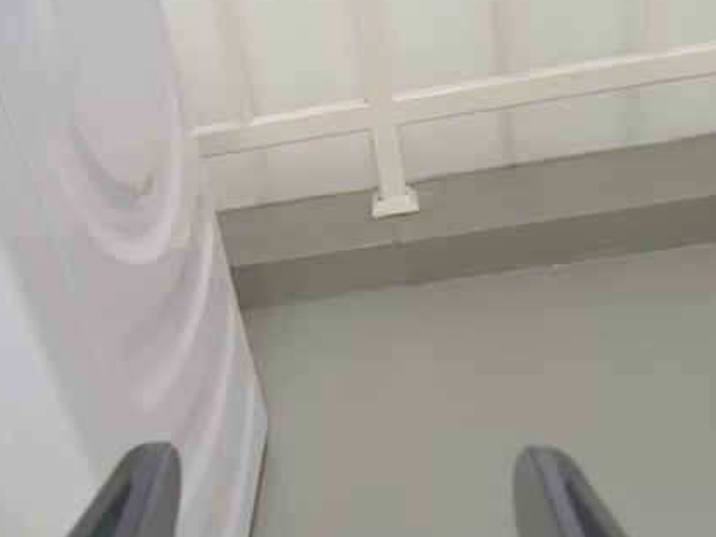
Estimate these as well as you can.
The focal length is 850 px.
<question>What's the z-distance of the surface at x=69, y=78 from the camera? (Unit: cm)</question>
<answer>55 cm</answer>
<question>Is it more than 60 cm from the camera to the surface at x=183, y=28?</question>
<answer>Yes</answer>
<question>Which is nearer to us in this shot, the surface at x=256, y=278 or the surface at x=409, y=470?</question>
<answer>The surface at x=409, y=470</answer>
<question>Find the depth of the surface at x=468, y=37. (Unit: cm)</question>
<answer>138 cm</answer>
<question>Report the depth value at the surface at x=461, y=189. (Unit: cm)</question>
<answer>145 cm</answer>
